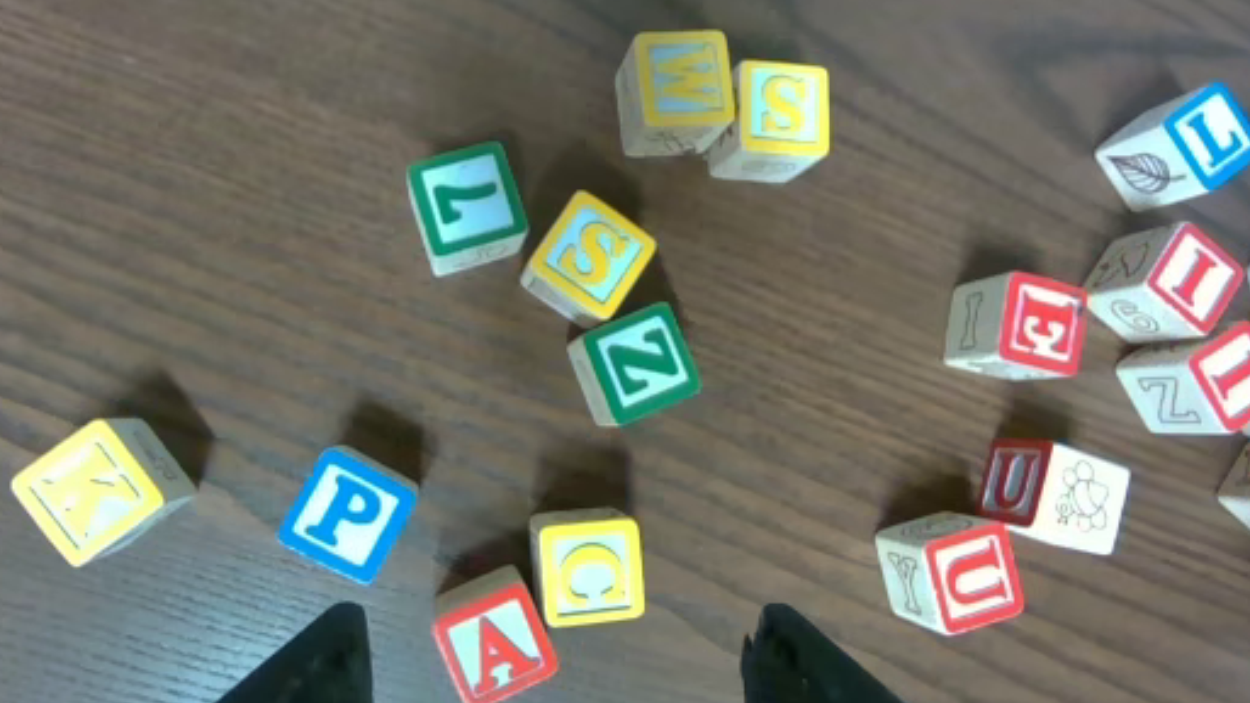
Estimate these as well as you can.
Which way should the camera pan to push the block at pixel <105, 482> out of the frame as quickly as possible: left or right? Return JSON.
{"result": "right"}

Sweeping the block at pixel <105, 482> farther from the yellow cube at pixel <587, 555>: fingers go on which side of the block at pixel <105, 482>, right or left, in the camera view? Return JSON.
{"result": "right"}

